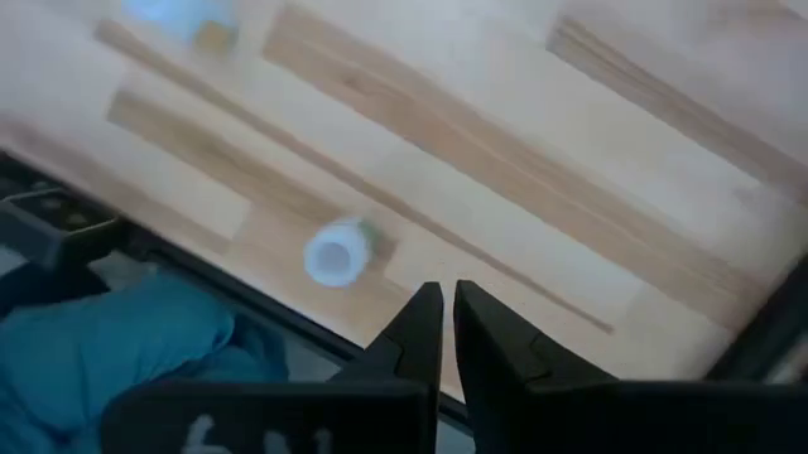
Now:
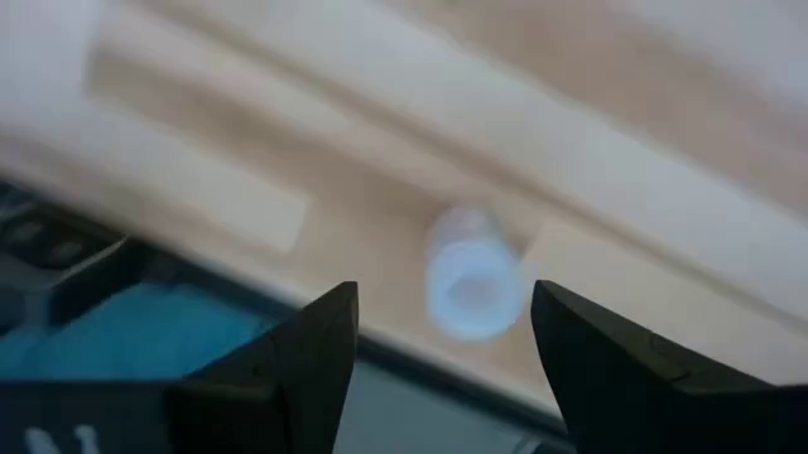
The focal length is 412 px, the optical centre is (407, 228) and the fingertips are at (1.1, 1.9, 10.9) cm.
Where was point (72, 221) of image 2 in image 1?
[82, 201]
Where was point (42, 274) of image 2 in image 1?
[58, 230]
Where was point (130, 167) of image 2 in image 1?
[130, 169]
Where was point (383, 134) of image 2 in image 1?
[304, 163]
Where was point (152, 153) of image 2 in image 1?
[147, 162]
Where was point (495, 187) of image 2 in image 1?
[378, 203]
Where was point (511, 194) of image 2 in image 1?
[389, 210]
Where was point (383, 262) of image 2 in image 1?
[294, 250]
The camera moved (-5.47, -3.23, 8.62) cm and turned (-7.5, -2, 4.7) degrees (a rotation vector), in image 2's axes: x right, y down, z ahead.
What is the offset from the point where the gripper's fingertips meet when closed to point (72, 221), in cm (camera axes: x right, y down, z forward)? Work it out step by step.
Match in image 1: (82, 201)
Lens distortion: small
With the camera's turn undone = (82, 201) rotated by (7.5, 2, -4.7) degrees = (97, 174)
Disparity in y = 174 - 221 = -47 px
Pixels from centre = 174 - 228 = -54 px
Depth = (focal length × move down - pixels from centre × move ahead) / disparity = (412 × (-3.23) - (-54) × 8.62) / (-47) = (-1330.76 - (-465.48)) / (-47) = -865.28 / (-47) = 18.4 cm
Right of the camera ≈ -15.2 cm
Down from the camera ≈ -0.3 cm
From the fingertips = (right, down, depth) - fingertips = (-15.2, -0.3, 18.4) - (1.1, 1.9, 10.9) = (-16.3, -2.2, 7.5) cm
Between the fingers? no
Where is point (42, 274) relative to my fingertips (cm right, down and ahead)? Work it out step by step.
Match in image 1: (58, 230)
Lens distortion: small
With the camera's turn undone = (58, 230) rotated by (7.5, 2, -4.7) degrees = (80, 204)
Disparity in y = 204 - 274 = -70 px
Pixels from centre = 204 - 228 = -24 px
Depth = (focal length × move down - pixels from centre × move ahead) / disparity = (412 × (-3.23) - (-24) × 8.62) / (-70) = (-1330.76 - (-206.88)) / (-70) = -1123.88 / (-70) = 16.1 cm
Right of the camera ≈ -14.5 cm
Down from the camera ≈ 1.8 cm
From the fingertips = (right, down, depth) - fingertips = (-14.5, 1.8, 16.1) - (1.1, 1.9, 10.9) = (-15.6, -0.1, 5.2) cm
Between the fingers? no
